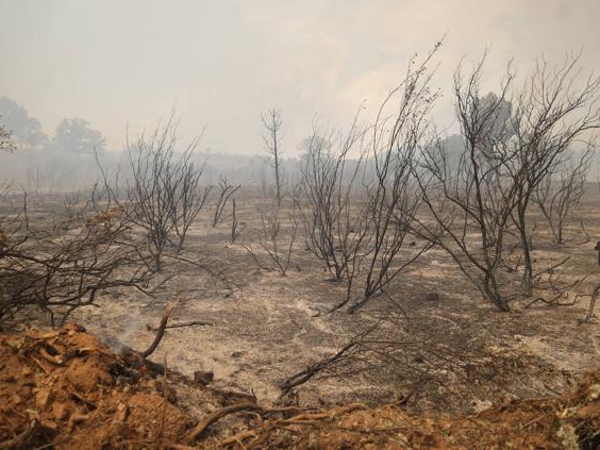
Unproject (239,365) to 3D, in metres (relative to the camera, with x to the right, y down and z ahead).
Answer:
(-0.55, 1.29, 3.22)

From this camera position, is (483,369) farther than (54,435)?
Yes

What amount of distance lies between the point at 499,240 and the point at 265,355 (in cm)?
309

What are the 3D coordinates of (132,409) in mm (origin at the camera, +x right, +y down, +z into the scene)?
(-905, 994, 1896)

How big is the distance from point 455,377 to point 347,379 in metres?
0.88

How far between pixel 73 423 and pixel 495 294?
439 centimetres

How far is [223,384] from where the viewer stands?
2.88 metres

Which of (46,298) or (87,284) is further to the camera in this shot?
(87,284)

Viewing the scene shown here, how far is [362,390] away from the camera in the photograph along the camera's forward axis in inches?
110

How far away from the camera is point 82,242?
3834 mm

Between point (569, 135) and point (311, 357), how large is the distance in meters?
3.86

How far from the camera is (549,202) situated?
18.1 meters

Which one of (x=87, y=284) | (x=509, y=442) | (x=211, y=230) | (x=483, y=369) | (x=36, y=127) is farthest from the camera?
(x=36, y=127)

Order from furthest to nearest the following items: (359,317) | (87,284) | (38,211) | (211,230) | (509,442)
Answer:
(38,211), (211,230), (87,284), (359,317), (509,442)

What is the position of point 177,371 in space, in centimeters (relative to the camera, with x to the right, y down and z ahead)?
(-104, 125, 298)

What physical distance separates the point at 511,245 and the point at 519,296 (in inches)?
143

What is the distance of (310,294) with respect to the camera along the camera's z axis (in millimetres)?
5172

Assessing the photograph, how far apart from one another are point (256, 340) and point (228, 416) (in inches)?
59.1

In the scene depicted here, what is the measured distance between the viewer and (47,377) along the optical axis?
199 centimetres

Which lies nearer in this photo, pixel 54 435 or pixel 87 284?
pixel 54 435

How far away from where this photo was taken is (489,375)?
113 inches

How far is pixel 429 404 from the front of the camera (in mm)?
2588

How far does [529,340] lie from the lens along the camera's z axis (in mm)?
3502
